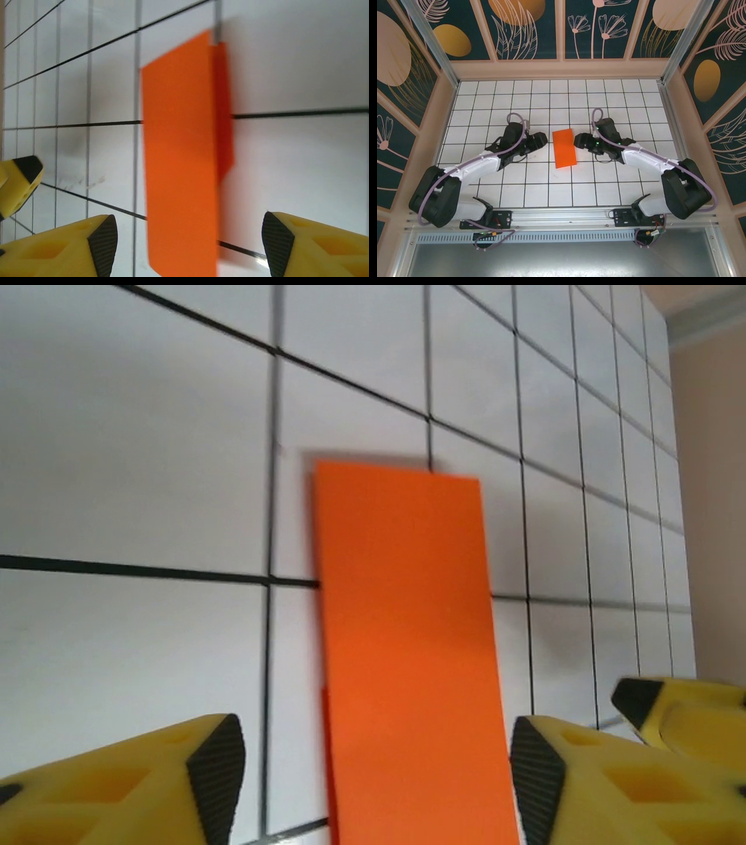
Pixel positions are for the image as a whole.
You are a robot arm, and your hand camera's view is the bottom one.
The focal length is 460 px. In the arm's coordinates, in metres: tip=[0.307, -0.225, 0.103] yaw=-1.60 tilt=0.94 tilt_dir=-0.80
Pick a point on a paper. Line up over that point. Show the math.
Paper: pixel (408, 659)
Going straight down, the gripper lands at: (191, 696)
Offset right in the image ≈ 0.104 m
Offset up in the image ≈ 0.011 m
Image right, in the arm's axes = (cos(yaw), sin(yaw)) = (cos(-1.60), sin(-1.60)) = (-0.029, -1.000)
Image up, in the arm's axes = (-sin(yaw), cos(yaw)) = (1.000, -0.029)
Move = offset right · image right + offset up · image up = 0.104 · (-0.029, -1.000) + 0.011 · (1.000, -0.029) = (0.008, -0.104) m
Goal = tip + move = (0.307, -0.225) + (0.008, -0.104) = (0.315, -0.329) m
Length of the move = √(0.008² + (-0.104)²) = 0.104 m
Already lined up (within 0.02 m)? 0.104 ≥ 0.02, so no
